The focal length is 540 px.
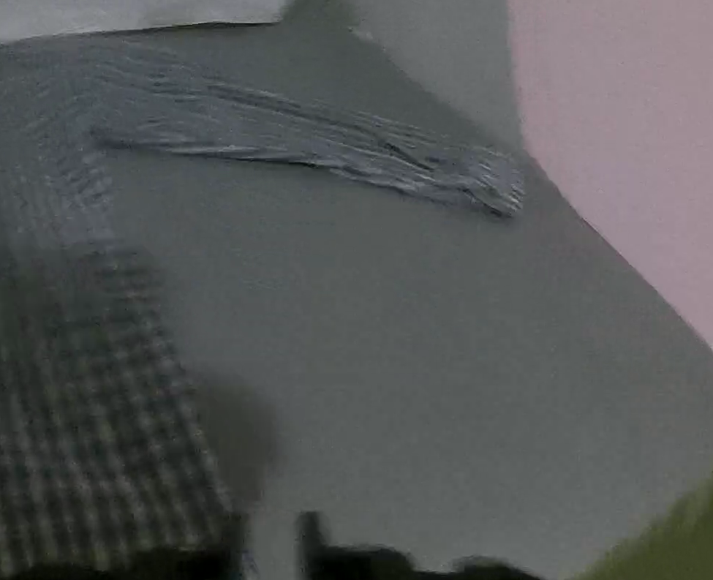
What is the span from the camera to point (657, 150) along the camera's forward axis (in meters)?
0.357

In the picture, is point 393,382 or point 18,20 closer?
point 393,382

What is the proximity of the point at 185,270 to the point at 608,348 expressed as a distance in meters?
0.273

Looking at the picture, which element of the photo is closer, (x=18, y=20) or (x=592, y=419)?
(x=592, y=419)

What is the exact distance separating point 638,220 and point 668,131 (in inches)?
2.96

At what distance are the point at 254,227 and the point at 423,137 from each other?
0.216 m

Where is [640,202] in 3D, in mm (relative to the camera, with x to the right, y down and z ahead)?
(220, -75, 379)

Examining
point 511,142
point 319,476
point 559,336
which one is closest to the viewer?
point 319,476

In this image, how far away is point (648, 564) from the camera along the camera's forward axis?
0.722 feet

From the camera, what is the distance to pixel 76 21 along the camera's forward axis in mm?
529

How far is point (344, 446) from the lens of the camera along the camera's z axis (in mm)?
231

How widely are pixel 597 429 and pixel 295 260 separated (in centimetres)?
20.1

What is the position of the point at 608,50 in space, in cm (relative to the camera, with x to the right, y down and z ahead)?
(20.2, -19.4, 36.9)

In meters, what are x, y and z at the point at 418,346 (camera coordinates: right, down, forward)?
(0.034, 0.030, 0.292)

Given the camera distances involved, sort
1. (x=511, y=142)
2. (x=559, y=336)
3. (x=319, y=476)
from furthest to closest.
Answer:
(x=511, y=142)
(x=559, y=336)
(x=319, y=476)

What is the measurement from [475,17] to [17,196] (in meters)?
0.424

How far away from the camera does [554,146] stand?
17.20 inches

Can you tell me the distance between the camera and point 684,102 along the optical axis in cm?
32.9

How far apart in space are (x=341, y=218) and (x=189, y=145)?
130 mm

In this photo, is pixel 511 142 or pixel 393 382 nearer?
pixel 393 382

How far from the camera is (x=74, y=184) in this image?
12.81 inches

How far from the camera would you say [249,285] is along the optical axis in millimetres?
294

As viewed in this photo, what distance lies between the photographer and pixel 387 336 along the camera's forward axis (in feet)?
0.955
